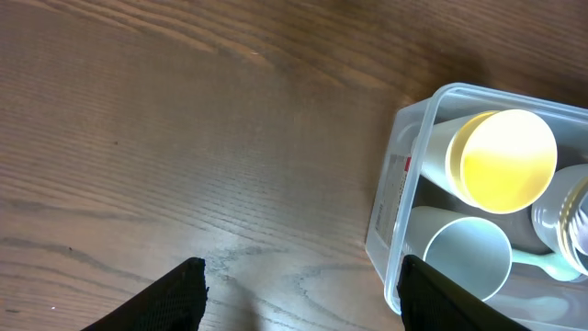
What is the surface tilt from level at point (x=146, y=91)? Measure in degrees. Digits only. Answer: 0
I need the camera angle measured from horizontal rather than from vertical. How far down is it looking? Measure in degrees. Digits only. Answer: 83
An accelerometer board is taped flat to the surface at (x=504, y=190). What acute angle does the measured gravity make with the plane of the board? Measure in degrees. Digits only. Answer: 65
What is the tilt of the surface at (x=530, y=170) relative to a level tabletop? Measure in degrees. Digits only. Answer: 31
